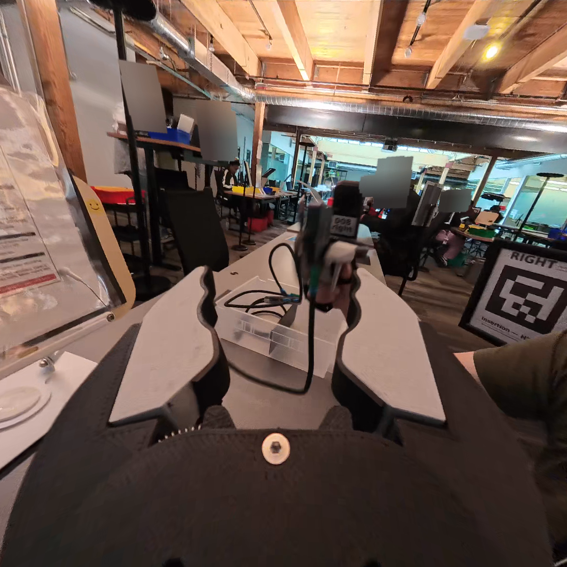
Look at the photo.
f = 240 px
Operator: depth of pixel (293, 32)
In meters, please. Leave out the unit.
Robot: 3.68
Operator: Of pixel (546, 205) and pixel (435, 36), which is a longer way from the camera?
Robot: pixel (546, 205)
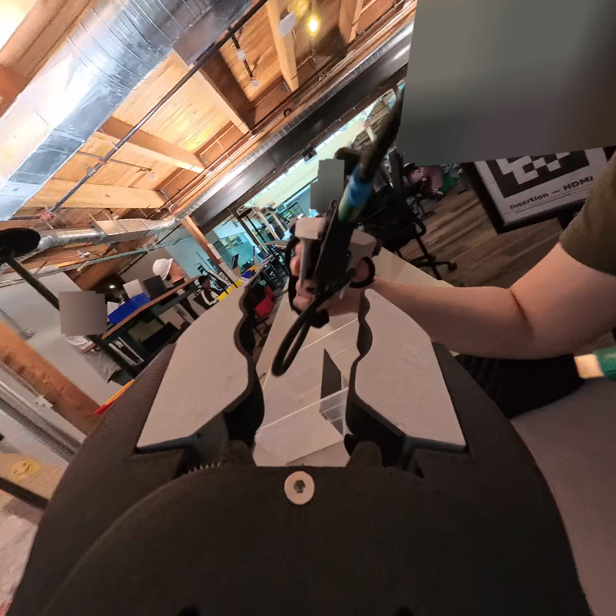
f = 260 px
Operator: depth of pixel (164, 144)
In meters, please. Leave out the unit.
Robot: 4.34
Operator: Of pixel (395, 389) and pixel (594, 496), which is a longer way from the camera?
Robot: pixel (594, 496)
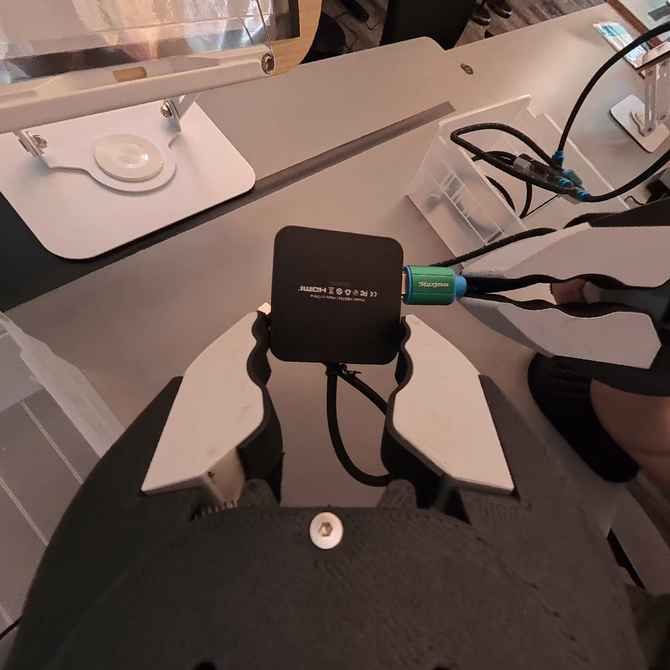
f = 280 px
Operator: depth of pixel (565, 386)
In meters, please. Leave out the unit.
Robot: 0.36
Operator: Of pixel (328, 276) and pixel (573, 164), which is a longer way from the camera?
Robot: pixel (573, 164)
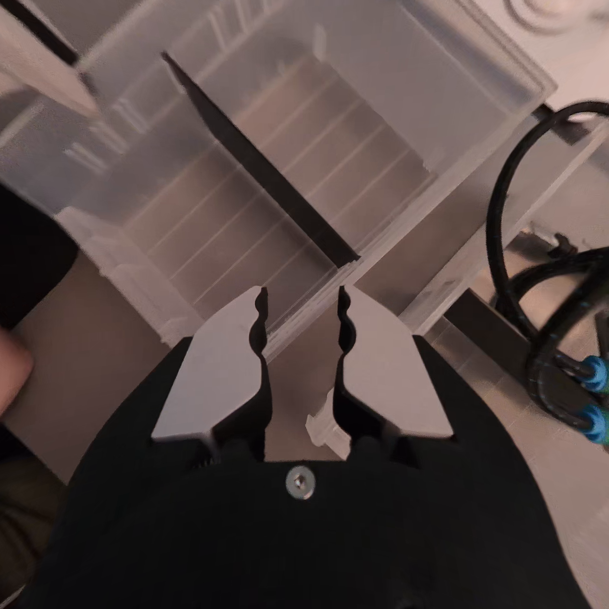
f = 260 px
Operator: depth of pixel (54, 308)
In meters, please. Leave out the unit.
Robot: 0.26
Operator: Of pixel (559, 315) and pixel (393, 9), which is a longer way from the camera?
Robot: pixel (393, 9)
